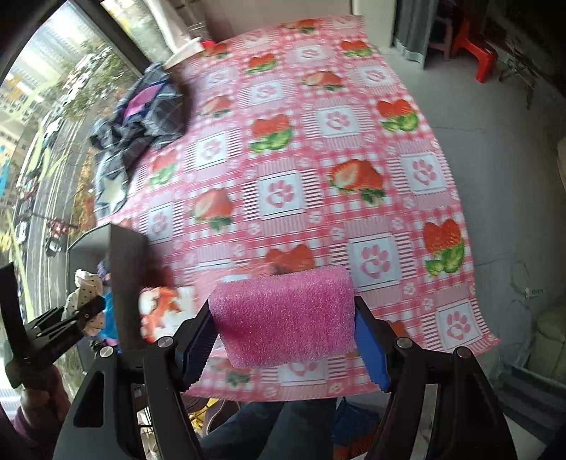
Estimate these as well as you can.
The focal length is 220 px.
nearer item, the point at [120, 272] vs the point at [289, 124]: point at [120, 272]
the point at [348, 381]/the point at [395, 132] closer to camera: point at [348, 381]
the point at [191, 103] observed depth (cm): 42
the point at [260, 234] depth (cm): 33
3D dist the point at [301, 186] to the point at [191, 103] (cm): 37
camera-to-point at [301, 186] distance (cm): 33
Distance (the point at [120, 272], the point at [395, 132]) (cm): 53
